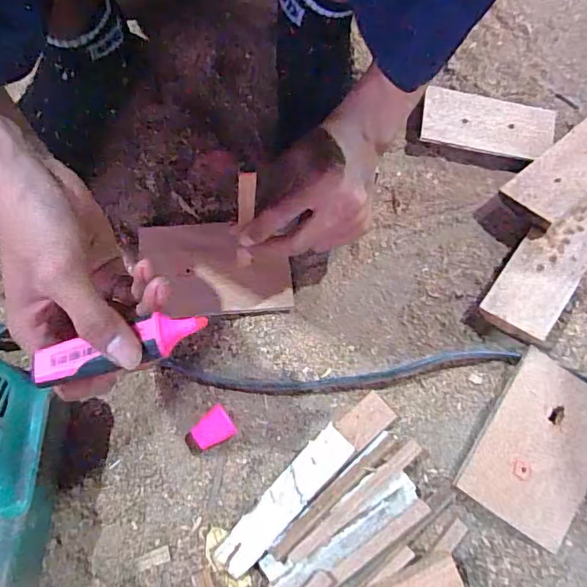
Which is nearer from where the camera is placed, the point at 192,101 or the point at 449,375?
the point at 449,375

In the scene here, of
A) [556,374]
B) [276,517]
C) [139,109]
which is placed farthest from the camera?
[139,109]

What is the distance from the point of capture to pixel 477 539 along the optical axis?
0.375 metres

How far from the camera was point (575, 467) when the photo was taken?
386 millimetres

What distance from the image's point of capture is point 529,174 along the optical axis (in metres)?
0.464

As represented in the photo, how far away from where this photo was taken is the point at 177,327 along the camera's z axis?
268 millimetres

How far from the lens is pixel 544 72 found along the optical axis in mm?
524

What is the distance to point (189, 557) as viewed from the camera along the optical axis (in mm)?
355

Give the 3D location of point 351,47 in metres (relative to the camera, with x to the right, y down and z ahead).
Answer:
(0.048, -0.211, 0.445)

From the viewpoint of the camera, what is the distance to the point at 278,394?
1.318ft

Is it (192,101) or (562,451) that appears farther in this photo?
(192,101)

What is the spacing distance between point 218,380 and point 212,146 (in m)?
0.218

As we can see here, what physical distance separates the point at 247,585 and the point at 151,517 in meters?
0.085

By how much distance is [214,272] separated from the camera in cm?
41.8

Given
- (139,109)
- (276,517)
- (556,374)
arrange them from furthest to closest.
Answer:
(139,109) > (556,374) > (276,517)

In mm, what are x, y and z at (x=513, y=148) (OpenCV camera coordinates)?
(197, -131, 481)

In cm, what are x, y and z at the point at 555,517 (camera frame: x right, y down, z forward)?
(18.7, 16.3, 37.6)

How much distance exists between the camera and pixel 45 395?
33.6cm

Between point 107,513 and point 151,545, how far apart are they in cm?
4.1

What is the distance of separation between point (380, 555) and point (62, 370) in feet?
0.844

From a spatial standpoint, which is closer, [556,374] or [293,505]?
[293,505]

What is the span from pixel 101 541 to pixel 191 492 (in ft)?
0.246

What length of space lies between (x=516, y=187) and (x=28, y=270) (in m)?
0.396
